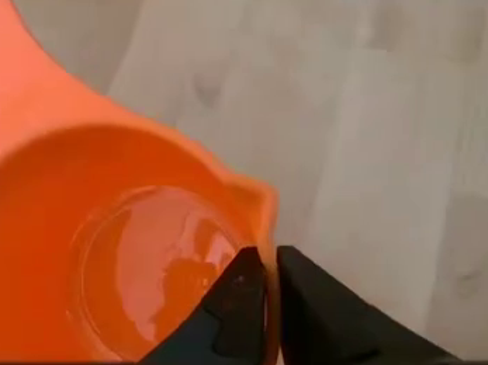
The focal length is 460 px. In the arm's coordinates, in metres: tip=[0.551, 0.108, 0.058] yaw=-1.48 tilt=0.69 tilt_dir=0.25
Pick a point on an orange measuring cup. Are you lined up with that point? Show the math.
Orange measuring cup: pixel (68, 232)
Going straight down, the gripper lands at: (276, 298)
Gap right in the picture ≈ -0.055 m
Gap up in the picture ≈ 0.014 m
Picture right, in the arm's axes = (cos(yaw), sin(yaw)) = (cos(-1.48), sin(-1.48)) = (0.091, -0.996)
Picture up, in the arm's axes = (-sin(yaw), cos(yaw)) = (0.996, 0.091)
Move = gap right · picture right + gap up · picture up = -0.055 · (0.091, -0.996) + 0.014 · (0.996, 0.091) = (0.009, 0.056) m
New position = tip + move = (0.551, 0.108) + (0.009, 0.056) = (0.560, 0.164) m
Distance to move = √(0.009² + 0.056²) = 0.057 m
Lined up (within 0.02 m)? 0.057 ≥ 0.02, so no
